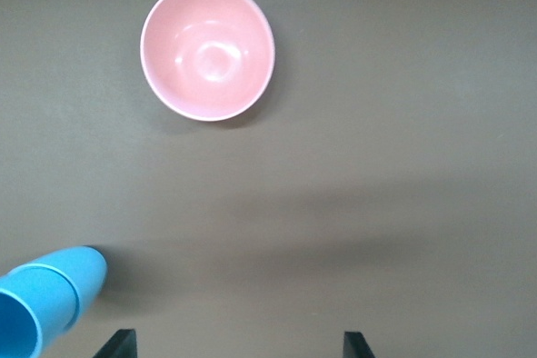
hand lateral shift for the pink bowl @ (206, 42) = left: 2.1 in
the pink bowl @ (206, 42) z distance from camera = 15.5 in
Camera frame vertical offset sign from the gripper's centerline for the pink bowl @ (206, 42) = up
